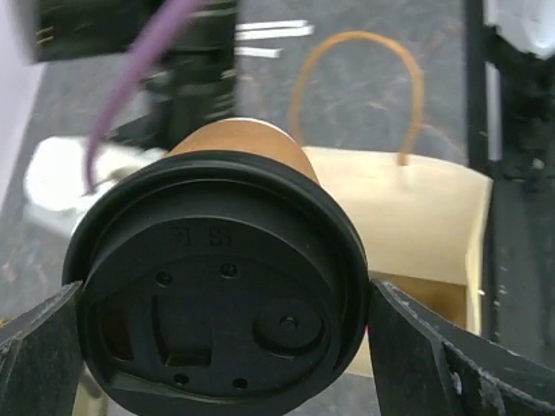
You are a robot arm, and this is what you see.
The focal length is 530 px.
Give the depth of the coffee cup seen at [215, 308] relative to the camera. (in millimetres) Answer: about 132 millimeters
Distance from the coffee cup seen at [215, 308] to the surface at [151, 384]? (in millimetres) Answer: about 34 millimeters
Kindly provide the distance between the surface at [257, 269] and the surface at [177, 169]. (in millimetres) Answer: about 31 millimeters
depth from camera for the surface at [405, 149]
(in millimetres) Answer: about 662 millimeters
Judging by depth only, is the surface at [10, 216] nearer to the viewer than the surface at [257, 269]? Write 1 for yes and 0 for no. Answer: 0
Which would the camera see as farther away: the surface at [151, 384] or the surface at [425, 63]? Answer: the surface at [425, 63]
